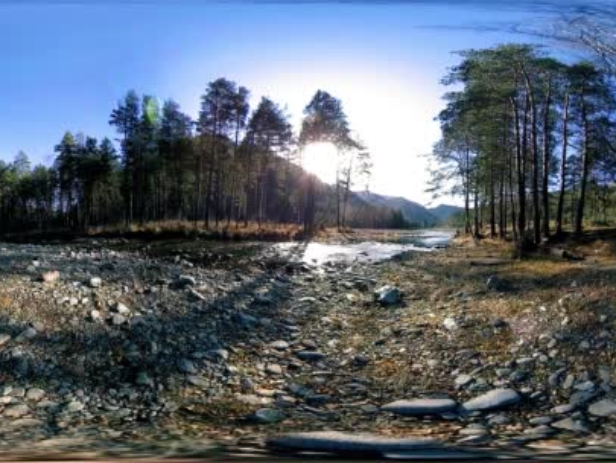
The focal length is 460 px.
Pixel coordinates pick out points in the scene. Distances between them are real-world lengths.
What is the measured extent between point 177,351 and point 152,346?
0.88 feet

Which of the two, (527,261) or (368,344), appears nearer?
(368,344)

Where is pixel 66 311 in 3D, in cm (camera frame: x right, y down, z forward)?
(-202, 67, 407)

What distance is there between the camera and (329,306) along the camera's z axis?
4.74 m

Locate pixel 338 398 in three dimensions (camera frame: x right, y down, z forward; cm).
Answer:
(14, 77, 212)

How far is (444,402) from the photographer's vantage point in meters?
1.97

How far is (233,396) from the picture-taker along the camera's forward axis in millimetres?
2213

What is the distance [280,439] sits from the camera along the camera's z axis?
138cm

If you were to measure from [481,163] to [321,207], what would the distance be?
80.2 inches

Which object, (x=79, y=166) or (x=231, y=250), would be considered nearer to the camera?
(x=79, y=166)

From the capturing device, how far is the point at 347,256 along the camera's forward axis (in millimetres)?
7059

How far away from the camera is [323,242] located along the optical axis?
7306mm

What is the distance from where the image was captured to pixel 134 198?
524 cm

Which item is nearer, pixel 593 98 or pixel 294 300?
pixel 593 98

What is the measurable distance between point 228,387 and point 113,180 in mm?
3376

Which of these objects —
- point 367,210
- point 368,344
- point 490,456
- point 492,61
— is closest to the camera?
point 490,456

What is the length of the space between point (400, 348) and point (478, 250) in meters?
3.44

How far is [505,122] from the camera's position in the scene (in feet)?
12.8

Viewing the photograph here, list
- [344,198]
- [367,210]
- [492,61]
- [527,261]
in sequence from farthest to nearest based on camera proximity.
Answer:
[367,210]
[344,198]
[527,261]
[492,61]

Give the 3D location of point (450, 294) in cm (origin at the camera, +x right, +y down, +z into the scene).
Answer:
(150, 66, 468)

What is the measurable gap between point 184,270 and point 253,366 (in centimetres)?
375

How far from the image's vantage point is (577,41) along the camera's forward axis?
88.7 inches

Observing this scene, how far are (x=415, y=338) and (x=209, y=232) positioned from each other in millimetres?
2712
